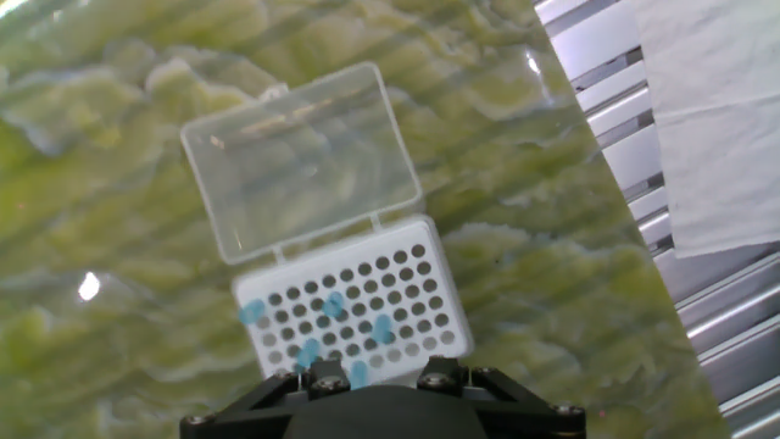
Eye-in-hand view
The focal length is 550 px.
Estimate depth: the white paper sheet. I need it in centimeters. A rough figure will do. 35 cm.
